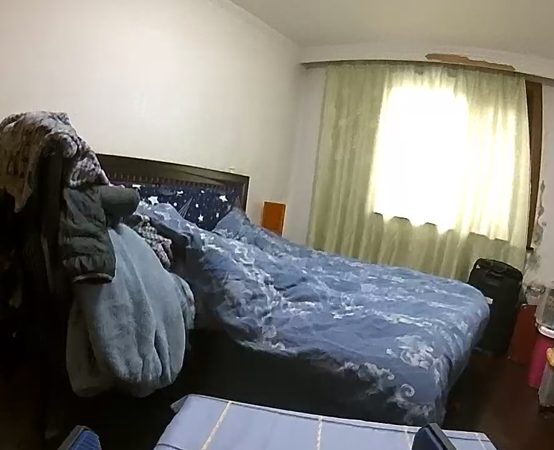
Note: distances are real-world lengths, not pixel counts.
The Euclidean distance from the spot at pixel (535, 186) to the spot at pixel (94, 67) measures 3.39 meters.
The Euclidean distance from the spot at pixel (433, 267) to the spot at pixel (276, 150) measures 1.82 meters.
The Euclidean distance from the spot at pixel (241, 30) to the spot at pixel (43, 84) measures 1.87 meters.
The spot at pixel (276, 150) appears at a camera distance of 3.75 meters.
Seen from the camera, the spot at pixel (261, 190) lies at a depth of 3.60 meters.
